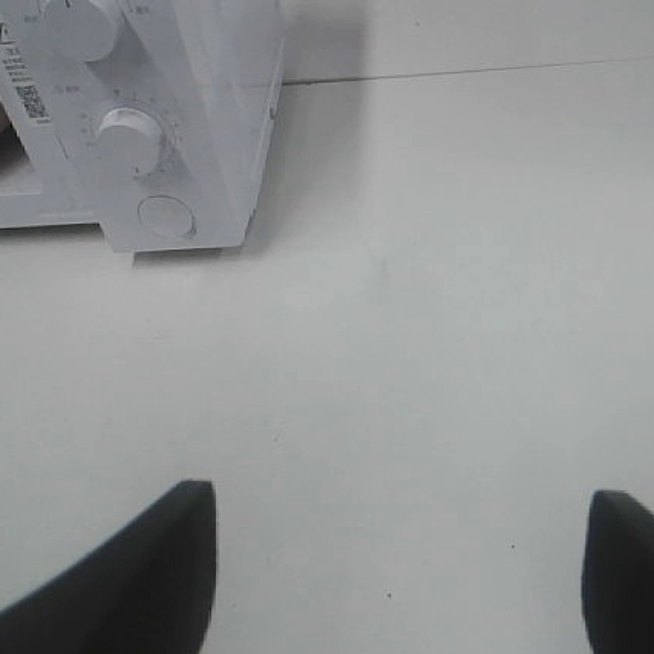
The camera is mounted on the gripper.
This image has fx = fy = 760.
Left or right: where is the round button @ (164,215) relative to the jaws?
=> Left, no doubt.
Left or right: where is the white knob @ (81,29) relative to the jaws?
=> Left, no doubt.
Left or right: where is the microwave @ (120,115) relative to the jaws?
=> Left, no doubt.
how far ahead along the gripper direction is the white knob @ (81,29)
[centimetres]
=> 33.4 centimetres from the fingertips.
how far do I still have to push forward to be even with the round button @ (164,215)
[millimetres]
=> 409 millimetres from the fingertips.
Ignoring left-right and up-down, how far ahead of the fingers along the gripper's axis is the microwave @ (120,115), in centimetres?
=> It's 36.7 centimetres.
